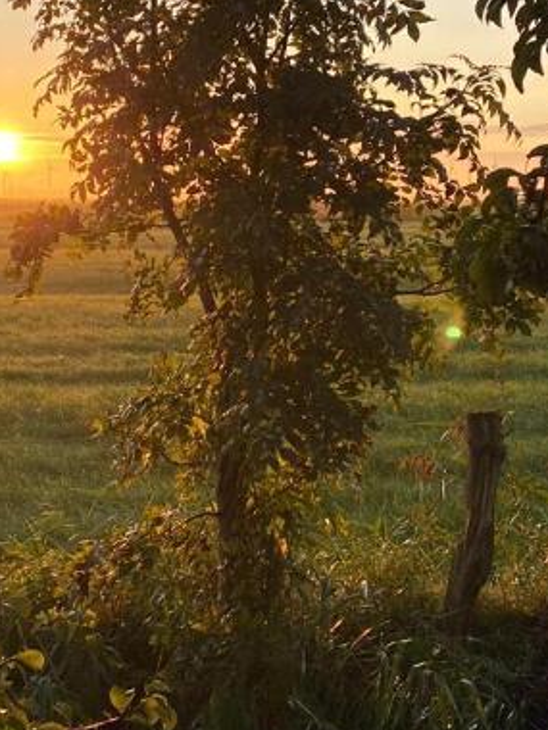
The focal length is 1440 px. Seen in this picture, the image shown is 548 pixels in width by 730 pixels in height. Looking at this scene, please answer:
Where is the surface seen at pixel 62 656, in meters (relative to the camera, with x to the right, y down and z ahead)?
(-0.85, 1.17, 5.89)

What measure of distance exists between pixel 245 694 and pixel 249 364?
1256mm

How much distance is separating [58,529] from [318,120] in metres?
5.38

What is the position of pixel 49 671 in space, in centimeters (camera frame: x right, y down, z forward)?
(-89, 120, 576)

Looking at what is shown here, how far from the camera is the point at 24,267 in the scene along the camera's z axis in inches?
259

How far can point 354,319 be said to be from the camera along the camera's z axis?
228 inches

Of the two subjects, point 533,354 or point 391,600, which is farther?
point 533,354

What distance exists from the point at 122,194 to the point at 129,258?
59 cm

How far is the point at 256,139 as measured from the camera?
6.04 metres

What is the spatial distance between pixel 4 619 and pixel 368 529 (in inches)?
161

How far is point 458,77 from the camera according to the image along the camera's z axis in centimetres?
629

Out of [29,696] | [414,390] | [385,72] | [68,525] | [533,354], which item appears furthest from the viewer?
[533,354]

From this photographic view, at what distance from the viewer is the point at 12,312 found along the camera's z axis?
30.1 m

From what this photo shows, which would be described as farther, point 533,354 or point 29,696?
point 533,354

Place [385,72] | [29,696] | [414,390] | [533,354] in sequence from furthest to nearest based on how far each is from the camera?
[533,354]
[414,390]
[385,72]
[29,696]

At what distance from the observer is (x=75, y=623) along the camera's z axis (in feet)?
19.5

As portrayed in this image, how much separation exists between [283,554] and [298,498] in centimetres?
31

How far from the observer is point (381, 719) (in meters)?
5.36

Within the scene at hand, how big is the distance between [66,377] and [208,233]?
15.1 m

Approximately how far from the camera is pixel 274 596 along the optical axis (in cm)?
643

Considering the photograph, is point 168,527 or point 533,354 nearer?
point 168,527

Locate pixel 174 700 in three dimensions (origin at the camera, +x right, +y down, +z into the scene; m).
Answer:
(-0.39, 1.27, 5.61)

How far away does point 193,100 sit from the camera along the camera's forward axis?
19.7ft
